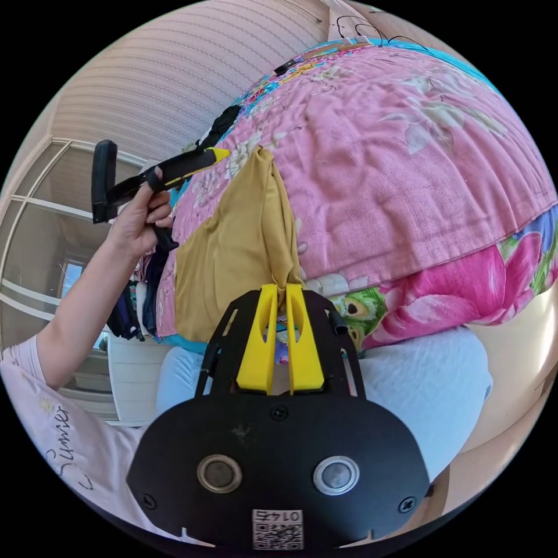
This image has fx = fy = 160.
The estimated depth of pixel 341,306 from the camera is 165 millimeters.
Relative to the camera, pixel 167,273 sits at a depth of 602 millimeters.
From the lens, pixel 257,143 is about 318 millimeters away.
